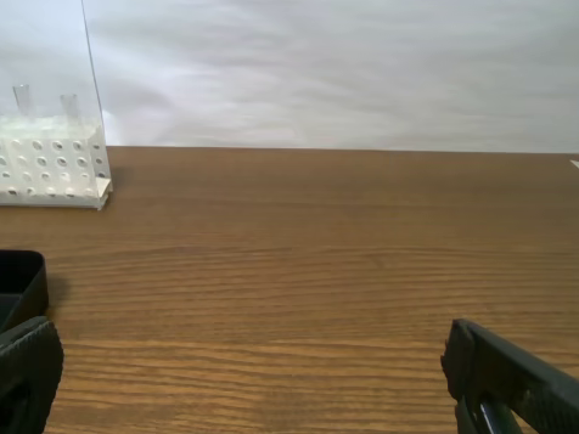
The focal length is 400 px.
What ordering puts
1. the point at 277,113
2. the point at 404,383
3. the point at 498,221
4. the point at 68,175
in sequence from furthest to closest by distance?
the point at 277,113, the point at 498,221, the point at 68,175, the point at 404,383

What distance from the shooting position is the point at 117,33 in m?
0.517

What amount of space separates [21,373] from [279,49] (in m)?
0.547

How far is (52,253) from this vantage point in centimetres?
37.5

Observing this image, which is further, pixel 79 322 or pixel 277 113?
pixel 277 113

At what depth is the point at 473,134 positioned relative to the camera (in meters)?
0.656

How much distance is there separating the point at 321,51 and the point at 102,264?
0.405 meters

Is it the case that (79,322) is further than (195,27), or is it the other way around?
(195,27)

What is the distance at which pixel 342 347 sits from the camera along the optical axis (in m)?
0.315

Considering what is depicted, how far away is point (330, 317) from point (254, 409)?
0.346 feet

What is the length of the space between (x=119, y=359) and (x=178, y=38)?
428mm

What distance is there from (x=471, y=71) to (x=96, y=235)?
1.820 ft

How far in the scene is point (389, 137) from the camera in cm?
64.5

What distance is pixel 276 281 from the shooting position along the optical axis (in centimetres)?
37.2

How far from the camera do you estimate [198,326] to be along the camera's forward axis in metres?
0.318

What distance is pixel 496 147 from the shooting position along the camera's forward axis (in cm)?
67.3

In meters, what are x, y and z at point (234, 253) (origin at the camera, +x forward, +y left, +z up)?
(0.402, 0.057, -0.037)

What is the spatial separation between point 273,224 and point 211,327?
0.164 m

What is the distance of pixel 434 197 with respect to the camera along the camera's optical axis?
534mm

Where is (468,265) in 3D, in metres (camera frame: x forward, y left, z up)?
(0.418, -0.180, -0.049)

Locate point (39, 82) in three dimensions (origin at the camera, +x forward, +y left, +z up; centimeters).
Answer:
(53.8, 35.8, 19.4)

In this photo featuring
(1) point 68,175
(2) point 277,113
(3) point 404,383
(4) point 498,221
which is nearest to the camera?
(3) point 404,383

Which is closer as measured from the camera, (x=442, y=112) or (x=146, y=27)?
(x=146, y=27)
